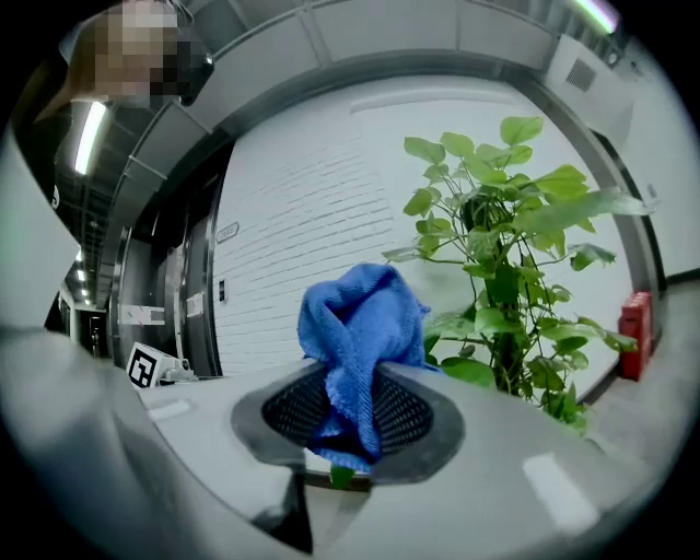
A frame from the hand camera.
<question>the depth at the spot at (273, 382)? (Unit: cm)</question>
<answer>6.4 cm</answer>
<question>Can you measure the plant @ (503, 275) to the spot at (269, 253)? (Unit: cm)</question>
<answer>108.8 cm</answer>
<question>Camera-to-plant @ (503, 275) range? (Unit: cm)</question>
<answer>26.9 cm</answer>
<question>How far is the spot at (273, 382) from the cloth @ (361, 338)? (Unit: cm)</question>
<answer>5.2 cm</answer>
